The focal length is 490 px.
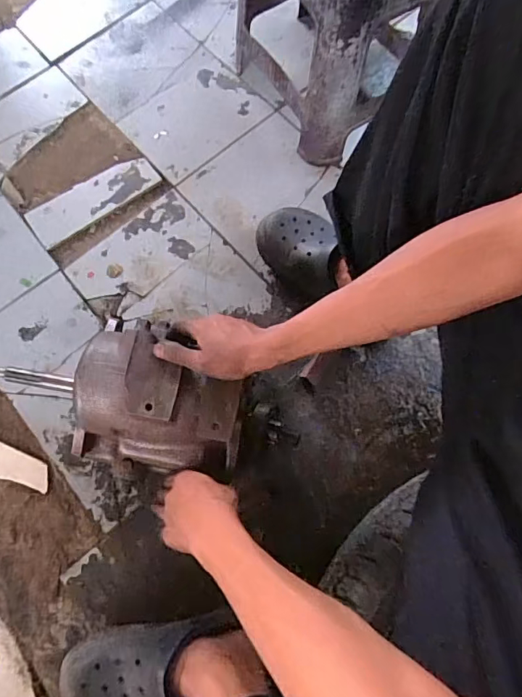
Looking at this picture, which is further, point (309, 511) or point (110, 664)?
point (309, 511)

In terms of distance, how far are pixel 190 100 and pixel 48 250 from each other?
397mm

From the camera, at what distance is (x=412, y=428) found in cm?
75.3

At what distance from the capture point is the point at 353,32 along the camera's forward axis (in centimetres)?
66.3

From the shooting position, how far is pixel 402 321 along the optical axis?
0.448m

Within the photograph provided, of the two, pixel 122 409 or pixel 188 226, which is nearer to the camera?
pixel 122 409

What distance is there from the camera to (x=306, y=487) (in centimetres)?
72.6

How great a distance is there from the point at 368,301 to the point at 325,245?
320mm

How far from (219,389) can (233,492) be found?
0.116m

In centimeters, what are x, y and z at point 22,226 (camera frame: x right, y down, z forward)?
(-43.3, -22.0, 83.7)

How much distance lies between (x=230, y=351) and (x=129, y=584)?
385mm

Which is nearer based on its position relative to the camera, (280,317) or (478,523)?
(478,523)

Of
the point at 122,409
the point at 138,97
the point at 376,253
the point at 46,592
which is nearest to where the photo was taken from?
the point at 122,409

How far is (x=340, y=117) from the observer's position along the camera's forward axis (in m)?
0.793

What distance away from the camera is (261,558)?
399 millimetres

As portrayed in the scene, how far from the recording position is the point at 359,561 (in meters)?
0.564

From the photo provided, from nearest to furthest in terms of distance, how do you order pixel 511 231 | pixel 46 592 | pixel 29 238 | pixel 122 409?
pixel 511 231 < pixel 122 409 < pixel 46 592 < pixel 29 238

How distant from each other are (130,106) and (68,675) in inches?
36.46

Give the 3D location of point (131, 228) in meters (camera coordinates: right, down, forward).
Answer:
(-0.233, -0.215, 0.841)

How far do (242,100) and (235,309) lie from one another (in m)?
0.422

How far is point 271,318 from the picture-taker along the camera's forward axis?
31.41 inches

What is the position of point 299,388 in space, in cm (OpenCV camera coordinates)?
(5.6, 6.0, 76.6)

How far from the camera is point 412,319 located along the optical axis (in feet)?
1.460
